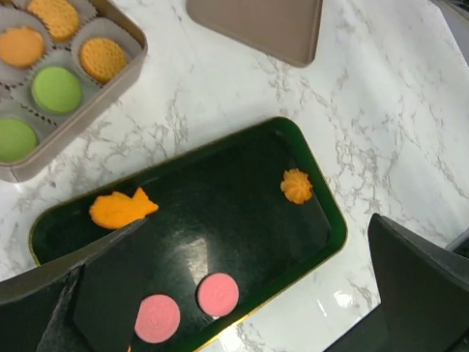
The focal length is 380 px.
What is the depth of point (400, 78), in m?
0.617
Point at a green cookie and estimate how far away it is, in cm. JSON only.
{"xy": [56, 88], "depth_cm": 36.1}
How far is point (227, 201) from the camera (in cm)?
43.1
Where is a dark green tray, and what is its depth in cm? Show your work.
Position in the image: (225, 219)
Edges: (151, 167), (240, 317)
Size in the image = √((240 − 151)² + (317 − 167)²) = 174 px
Physical size ≈ 18.1 cm
Distance from the camera = focal length × physical size / size in the image = 380 × 18.1 / 174 = 39.5 cm
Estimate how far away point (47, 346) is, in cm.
7.8
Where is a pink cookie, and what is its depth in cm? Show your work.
Position in the image: (217, 292)
Edges: (218, 273), (218, 316)
Size in the image = 316 − 273 = 43 px
Physical size ≈ 4.4 cm
Distance from the camera = focal length × physical size / size in the image = 380 × 4.4 / 43 = 38.9 cm
